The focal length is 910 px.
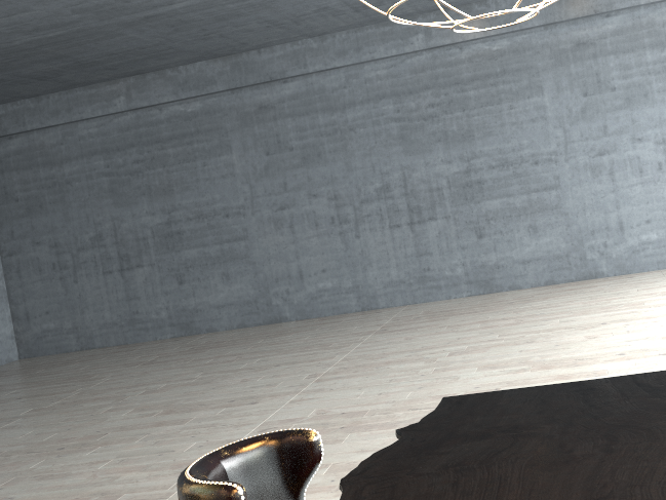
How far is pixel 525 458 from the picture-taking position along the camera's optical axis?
2535 mm

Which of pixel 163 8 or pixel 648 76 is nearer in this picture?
pixel 163 8

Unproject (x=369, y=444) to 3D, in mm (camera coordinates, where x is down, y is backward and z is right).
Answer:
(1377, -6495, 265)

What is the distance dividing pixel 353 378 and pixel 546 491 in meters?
6.82

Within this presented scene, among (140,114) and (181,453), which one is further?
(140,114)

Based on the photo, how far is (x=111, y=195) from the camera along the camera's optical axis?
1535 cm

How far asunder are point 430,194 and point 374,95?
176cm

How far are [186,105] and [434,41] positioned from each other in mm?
4194

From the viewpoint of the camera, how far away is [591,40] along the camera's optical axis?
1307cm

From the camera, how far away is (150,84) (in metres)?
14.8

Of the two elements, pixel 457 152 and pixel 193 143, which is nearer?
pixel 457 152

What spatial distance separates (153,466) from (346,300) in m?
7.66

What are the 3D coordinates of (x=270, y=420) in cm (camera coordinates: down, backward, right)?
(145, -782, -53)

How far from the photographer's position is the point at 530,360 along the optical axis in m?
8.36

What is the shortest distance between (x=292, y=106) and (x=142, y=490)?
893 cm

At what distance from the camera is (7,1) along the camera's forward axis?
31.0 ft

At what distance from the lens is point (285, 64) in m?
14.2

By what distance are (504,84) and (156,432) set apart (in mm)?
7870

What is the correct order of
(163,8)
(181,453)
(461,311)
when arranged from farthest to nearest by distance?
(461,311)
(163,8)
(181,453)

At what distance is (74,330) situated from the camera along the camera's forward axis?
1576 centimetres

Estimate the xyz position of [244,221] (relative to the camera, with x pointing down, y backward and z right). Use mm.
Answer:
(-466, -14761, -1420)

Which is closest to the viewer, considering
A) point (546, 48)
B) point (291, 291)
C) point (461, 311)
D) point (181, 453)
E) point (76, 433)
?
point (181, 453)

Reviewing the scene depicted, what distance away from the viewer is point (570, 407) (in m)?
2.99
